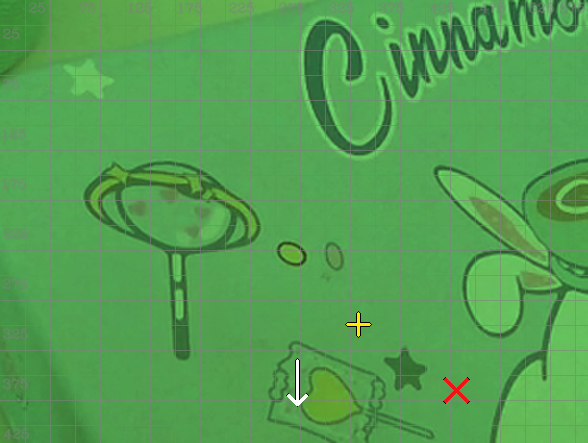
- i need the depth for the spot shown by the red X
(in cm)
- The camera sees the spot shown by the red X at a depth of 10.5 cm.
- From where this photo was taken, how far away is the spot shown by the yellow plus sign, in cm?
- Along the camera's viewing axis, the spot shown by the yellow plus sign is 10.1 cm out.
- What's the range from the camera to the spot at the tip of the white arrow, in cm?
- From the viewpoint of this photo, the spot at the tip of the white arrow is 9.2 cm away.
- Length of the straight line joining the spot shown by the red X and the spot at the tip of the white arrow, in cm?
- In the real scene, the spot shown by the red X and the spot at the tip of the white arrow are separated by 2.6 cm, point to point.
